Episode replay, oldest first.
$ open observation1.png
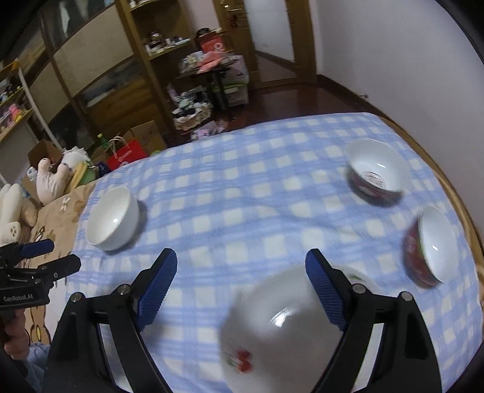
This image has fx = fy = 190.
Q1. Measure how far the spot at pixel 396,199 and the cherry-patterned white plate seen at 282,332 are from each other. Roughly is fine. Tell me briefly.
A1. About 26 cm apart.

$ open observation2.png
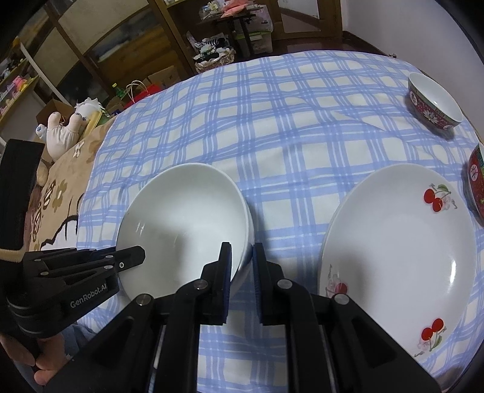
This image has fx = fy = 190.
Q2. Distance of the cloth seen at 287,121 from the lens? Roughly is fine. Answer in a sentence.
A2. It's 21 cm away.

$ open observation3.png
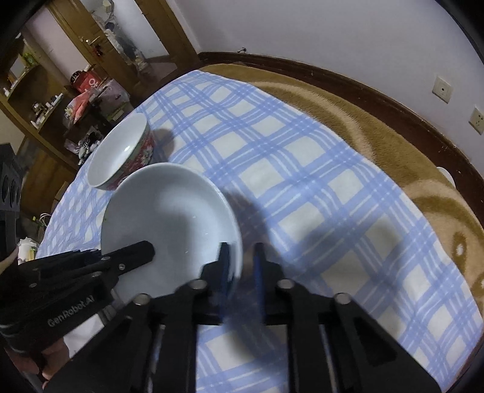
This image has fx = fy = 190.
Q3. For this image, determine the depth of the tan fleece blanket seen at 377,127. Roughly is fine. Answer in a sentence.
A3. The camera is 16 cm from the tan fleece blanket seen at 377,127.

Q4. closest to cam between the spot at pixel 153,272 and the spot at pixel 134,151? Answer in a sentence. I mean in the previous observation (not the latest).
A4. It looks like the spot at pixel 153,272 is nearer.

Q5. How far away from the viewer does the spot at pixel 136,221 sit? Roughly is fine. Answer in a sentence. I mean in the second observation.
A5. I'd estimate 17 cm.

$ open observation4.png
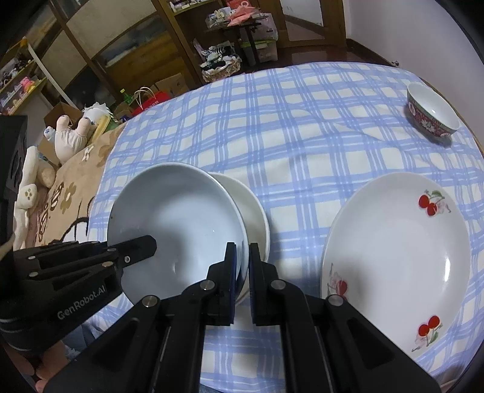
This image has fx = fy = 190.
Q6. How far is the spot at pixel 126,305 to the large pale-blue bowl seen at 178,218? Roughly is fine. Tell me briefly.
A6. About 18 cm.

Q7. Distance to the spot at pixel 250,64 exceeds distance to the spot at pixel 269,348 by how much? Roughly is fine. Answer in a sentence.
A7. The gap is 98 cm.

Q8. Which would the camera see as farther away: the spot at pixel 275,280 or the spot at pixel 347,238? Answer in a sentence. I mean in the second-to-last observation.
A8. The spot at pixel 347,238 is the more distant one.

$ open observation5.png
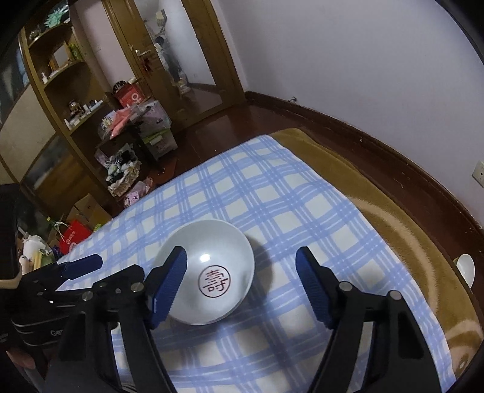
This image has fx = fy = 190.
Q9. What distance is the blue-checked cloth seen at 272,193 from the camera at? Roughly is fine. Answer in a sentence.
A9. The depth is 27 cm.

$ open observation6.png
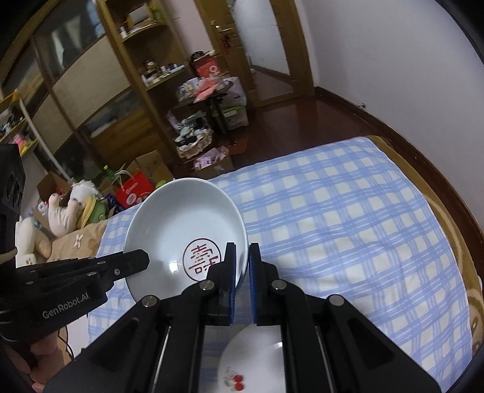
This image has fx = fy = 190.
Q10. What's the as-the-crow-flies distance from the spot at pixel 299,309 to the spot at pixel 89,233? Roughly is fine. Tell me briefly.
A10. 77 cm or so.

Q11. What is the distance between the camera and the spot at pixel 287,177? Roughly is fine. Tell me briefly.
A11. Roughly 40 cm from the viewpoint.

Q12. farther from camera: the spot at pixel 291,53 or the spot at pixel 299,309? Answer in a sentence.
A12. The spot at pixel 291,53 is the farther one.

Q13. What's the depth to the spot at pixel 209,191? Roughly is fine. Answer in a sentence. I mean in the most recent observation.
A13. I'd say 15 cm.

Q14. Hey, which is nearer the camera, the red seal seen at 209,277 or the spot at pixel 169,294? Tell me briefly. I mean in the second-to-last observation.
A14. Should be the spot at pixel 169,294.

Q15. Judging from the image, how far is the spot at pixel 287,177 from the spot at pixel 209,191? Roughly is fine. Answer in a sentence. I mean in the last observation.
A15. My estimate is 29 cm.

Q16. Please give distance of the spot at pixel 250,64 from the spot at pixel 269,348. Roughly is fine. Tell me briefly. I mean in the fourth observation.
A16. approx 151 cm

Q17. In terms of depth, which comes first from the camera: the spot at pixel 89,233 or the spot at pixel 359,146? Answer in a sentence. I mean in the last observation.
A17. That's the spot at pixel 359,146.

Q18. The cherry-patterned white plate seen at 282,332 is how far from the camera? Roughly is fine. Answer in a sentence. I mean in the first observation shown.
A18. I'd estimate 17 cm.

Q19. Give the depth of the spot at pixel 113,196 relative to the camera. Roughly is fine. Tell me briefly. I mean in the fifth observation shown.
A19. Somewhere near 111 cm.

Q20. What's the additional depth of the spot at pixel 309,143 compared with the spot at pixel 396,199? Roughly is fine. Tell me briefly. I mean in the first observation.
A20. About 12 cm further away.

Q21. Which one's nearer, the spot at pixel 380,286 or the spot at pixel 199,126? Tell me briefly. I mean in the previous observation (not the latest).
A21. the spot at pixel 380,286

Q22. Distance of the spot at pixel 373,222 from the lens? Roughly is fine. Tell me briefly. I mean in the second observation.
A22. 13 cm.

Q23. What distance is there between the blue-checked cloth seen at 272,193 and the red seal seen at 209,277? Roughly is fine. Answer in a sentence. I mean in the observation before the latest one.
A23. It's about 14 cm.

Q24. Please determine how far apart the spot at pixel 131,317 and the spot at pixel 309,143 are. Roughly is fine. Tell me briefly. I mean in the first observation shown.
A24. Close to 37 cm.

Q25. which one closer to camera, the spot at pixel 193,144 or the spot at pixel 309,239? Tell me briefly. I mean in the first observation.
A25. the spot at pixel 309,239

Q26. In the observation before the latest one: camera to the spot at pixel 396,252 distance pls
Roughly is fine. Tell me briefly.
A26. Looks like 16 cm.

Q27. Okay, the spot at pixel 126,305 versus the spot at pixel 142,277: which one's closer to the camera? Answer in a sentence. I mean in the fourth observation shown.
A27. The spot at pixel 142,277 sits closer.

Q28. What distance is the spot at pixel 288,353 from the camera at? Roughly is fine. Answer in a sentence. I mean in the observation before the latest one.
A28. It's roughly 13 cm from the lens.

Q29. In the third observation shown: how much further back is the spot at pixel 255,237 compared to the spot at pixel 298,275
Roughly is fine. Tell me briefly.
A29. Something like 2 cm.

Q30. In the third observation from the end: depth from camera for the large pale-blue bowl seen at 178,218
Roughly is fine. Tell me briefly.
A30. About 15 cm.

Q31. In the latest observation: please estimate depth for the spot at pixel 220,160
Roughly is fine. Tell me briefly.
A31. Depth: 114 cm.

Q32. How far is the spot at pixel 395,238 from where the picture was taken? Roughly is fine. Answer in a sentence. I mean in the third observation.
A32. It's 11 cm away.

